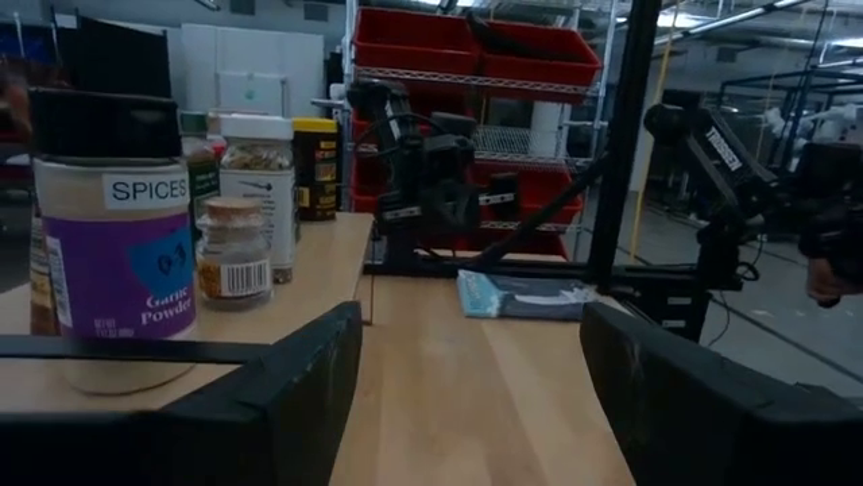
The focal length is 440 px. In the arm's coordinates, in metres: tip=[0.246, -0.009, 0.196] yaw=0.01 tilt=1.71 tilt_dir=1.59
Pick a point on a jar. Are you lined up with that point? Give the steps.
Jar: at (235, 274)
Spot straight below the gripper: below the picture
Gap right in the picture ≈ -0.119 m
Gap up in the picture ≈ 0.128 m
Picture right, in the arm's axes = (cos(yaw), sin(yaw)) = (cos(0.01), sin(0.01)) = (1.000, 0.010)
Picture up, in the arm's axes = (-sin(yaw), cos(yaw)) = (-0.010, 1.000)
Move = gap right * picture right + gap up * picture up = -0.119 * (1.000, 0.010) + 0.128 * (-0.010, 1.000) = (-0.120, 0.127) m
New position = tip + move = (0.246, -0.009) + (-0.120, 0.127) = (0.126, 0.118) m
Distance to move = sqrt((-0.120)^2 + 0.127^2) = 0.175 m
Lined up (within 0.02 m)? 0.175 >= 0.02, so no
